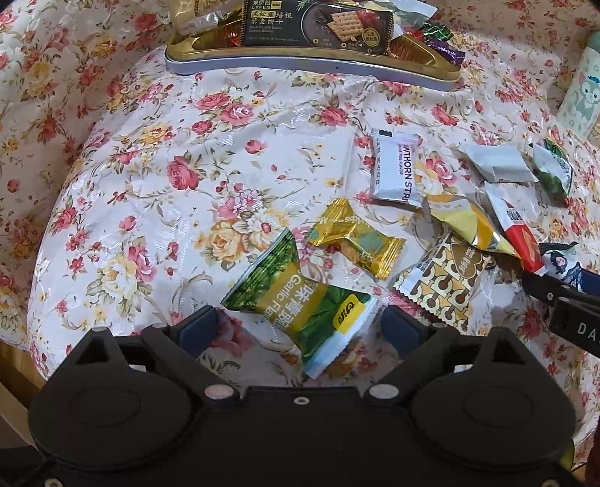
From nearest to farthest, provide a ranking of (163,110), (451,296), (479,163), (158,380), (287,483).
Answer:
(287,483)
(158,380)
(451,296)
(479,163)
(163,110)

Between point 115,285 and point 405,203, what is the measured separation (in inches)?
7.84

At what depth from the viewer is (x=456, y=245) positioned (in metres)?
0.15

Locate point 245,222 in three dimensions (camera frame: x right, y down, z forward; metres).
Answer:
(-0.036, -0.014, 0.173)

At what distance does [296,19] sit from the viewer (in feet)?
0.61

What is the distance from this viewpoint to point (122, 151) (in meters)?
0.19

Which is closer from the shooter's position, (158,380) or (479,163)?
(158,380)

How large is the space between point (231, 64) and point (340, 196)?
6.41 inches

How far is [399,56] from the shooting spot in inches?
8.58

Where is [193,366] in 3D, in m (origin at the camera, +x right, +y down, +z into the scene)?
(-0.031, 0.034, 0.069)

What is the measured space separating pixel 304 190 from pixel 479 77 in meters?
0.29

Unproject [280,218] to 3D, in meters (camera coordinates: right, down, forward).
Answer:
(-0.014, -0.016, 0.175)

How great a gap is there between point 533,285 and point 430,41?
246mm

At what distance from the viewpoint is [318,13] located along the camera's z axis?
18.4 cm

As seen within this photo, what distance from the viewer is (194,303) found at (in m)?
0.15

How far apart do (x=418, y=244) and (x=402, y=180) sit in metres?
0.04

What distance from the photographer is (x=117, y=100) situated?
21.6 centimetres

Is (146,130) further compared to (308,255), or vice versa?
(146,130)

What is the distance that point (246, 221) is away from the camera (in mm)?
173

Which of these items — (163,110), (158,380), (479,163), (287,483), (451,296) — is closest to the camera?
(287,483)

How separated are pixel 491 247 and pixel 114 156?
276 mm

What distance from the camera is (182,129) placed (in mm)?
199
